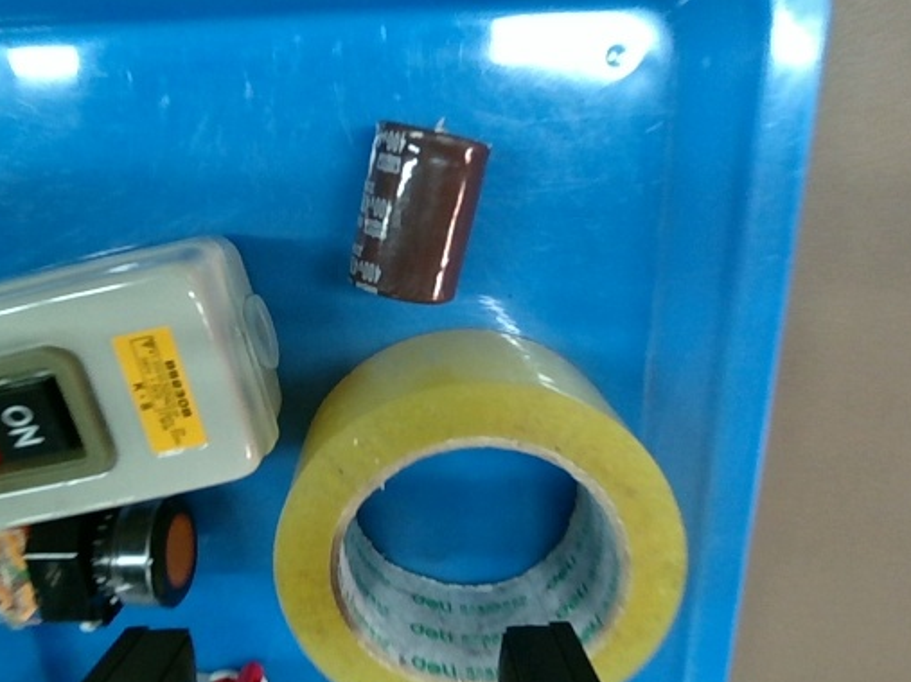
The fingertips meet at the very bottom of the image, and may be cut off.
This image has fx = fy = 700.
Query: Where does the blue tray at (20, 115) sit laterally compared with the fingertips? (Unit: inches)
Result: left: 3.5 in
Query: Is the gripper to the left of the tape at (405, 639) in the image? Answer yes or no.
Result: yes
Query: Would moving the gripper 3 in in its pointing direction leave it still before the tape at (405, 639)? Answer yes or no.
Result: no
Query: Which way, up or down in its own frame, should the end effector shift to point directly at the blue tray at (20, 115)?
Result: up
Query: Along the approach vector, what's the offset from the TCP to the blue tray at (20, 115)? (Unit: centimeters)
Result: around 3.3 cm
